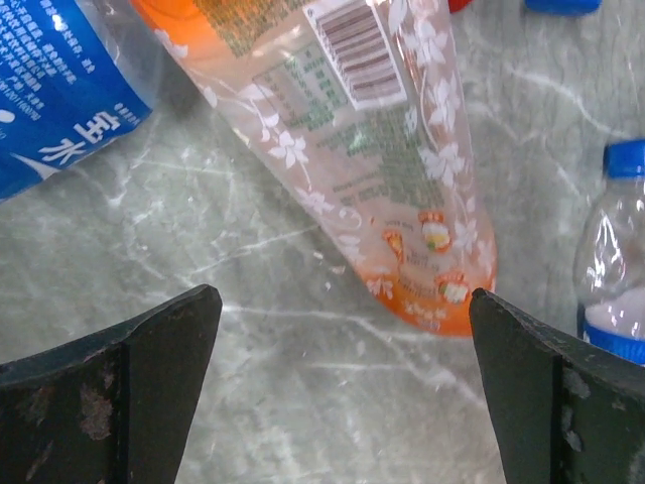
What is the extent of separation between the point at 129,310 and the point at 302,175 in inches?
4.50

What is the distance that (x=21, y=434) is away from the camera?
2.64 inches

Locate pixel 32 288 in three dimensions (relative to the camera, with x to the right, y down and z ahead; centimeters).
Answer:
(-12.8, 2.1, 20.3)

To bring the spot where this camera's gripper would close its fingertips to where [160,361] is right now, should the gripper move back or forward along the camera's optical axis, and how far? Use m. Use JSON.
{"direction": "back", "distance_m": 0.039}

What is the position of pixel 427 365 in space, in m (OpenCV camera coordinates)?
(0.061, 0.071, 0.246)

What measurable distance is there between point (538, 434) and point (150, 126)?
17.8 centimetres

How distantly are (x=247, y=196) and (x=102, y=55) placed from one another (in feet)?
0.274

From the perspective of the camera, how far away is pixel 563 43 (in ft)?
0.653

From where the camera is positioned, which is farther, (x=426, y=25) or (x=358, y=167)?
(x=358, y=167)

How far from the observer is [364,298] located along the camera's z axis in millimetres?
227

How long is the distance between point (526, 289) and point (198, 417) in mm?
194

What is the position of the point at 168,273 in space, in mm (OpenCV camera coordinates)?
(-71, 15, 209)

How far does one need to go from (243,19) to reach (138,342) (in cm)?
8.9

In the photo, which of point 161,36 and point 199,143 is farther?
point 199,143

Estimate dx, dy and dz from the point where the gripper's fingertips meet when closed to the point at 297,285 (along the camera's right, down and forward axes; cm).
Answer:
(-1.9, 0.3, 7.0)

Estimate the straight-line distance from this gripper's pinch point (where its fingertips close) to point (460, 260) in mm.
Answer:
43

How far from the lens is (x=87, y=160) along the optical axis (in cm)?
18.9

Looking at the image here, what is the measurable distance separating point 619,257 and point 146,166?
246 mm

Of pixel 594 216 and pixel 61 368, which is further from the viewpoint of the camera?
pixel 594 216

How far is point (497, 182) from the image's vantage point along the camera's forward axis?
0.217 m

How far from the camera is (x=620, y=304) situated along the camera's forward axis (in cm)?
21.5

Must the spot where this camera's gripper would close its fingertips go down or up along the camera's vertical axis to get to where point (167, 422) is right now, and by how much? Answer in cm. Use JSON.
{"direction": "down", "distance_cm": 2.8}

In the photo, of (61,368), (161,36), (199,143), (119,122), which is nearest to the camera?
(61,368)

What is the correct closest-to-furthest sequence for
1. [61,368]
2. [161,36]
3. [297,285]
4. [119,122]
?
[61,368] < [161,36] < [119,122] < [297,285]

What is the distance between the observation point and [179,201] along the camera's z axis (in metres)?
0.199

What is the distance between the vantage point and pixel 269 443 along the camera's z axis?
246 millimetres

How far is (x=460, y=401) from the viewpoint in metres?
0.258
